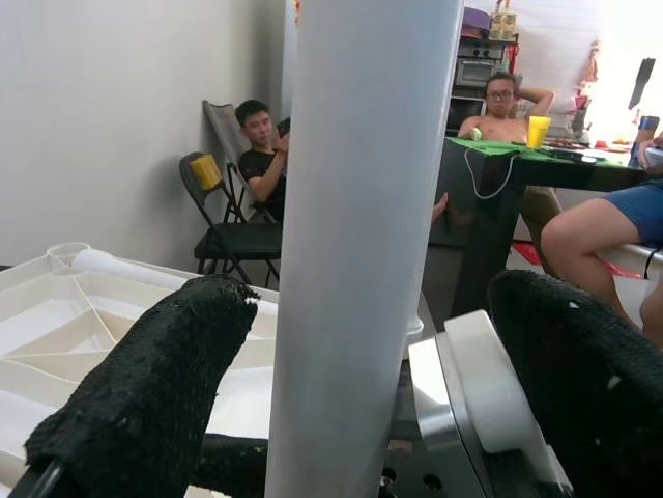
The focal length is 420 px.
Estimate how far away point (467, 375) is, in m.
0.103
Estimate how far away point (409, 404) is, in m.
0.106
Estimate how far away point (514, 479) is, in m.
0.096
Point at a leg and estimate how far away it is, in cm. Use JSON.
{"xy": [593, 227], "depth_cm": 101.3}
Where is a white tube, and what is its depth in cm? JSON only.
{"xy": [376, 57], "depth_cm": 7.2}
